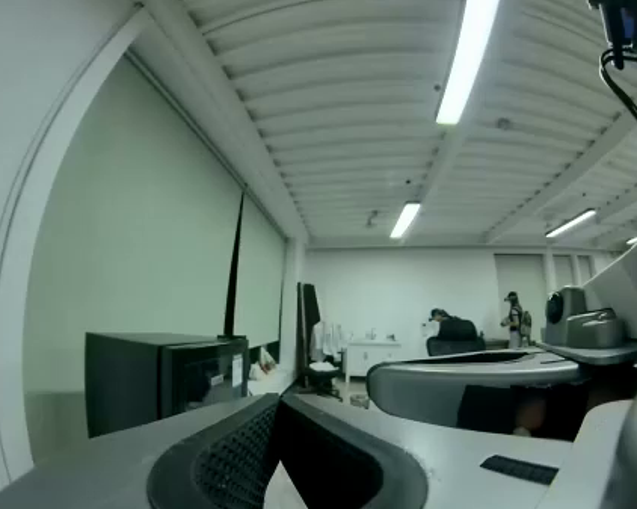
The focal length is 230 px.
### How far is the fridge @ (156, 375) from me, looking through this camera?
0.394 meters

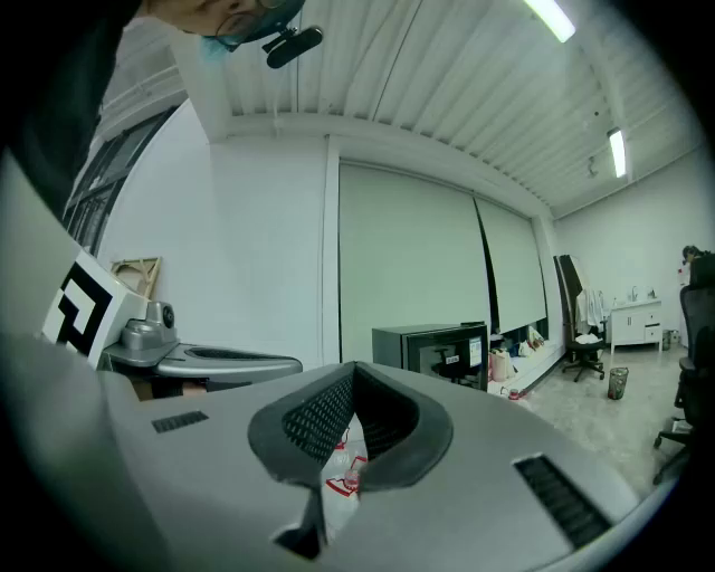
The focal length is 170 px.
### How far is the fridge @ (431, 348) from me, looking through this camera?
0.540 meters

